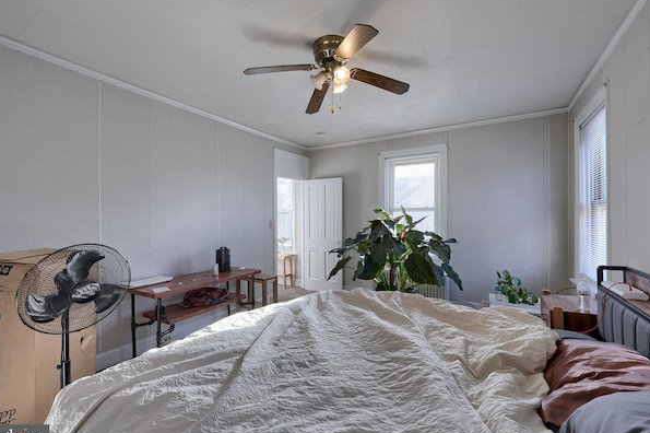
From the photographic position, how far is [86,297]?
142 centimetres

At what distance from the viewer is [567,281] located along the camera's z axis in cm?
338

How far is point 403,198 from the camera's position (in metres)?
4.46

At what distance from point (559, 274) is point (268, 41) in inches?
155

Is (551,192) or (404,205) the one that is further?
(404,205)

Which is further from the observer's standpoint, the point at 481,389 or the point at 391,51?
the point at 391,51

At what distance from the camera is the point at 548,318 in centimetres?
206

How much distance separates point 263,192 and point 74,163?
2250mm

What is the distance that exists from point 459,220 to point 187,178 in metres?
3.49

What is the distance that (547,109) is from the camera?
3398 mm

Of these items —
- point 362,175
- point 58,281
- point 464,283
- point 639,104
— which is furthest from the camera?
point 362,175

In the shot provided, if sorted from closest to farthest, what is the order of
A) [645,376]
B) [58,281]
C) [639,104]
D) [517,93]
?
[645,376], [58,281], [639,104], [517,93]

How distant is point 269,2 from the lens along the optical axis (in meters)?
1.70

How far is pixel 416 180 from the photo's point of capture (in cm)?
437

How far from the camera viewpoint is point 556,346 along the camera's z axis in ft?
4.29

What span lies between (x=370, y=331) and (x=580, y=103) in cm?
323

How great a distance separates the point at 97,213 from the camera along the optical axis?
8.20 feet

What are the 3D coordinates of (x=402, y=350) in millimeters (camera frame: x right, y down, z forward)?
(325, 561, 1220)

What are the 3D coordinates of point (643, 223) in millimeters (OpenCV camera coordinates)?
(1856, 41, 1700)

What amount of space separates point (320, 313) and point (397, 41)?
1.93m

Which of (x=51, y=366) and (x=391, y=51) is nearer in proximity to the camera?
(x=51, y=366)

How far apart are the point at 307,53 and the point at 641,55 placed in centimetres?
207

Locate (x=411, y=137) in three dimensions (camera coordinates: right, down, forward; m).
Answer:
(1.28, -1.18, 4.31)
